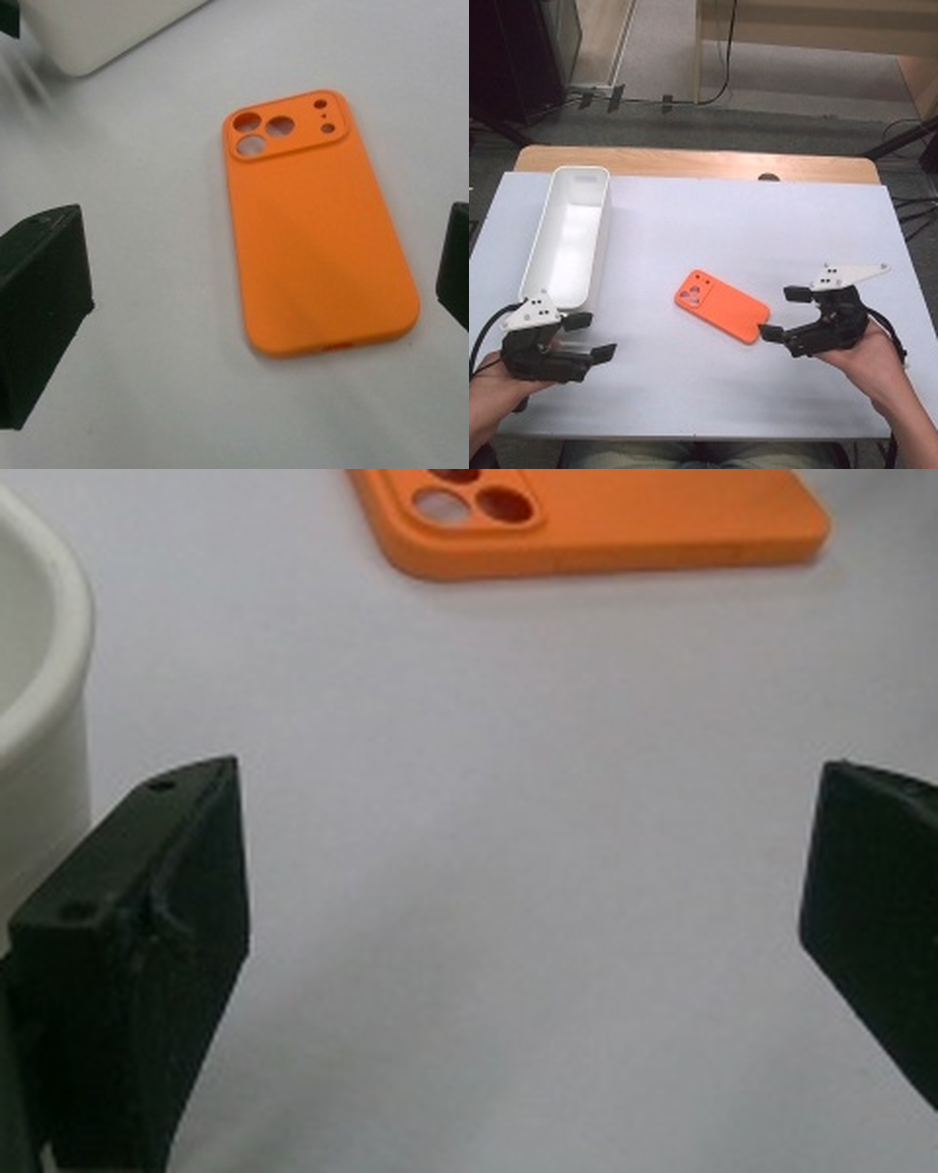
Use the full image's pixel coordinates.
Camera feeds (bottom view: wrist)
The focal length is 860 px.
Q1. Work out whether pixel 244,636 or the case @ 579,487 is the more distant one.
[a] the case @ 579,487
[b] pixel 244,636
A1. a

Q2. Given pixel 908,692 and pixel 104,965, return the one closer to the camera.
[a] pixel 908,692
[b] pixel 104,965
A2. b

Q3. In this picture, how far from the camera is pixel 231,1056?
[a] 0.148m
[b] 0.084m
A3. a

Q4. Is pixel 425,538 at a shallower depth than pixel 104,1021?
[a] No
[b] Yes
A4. a

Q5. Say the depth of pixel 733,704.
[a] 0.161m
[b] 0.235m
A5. b

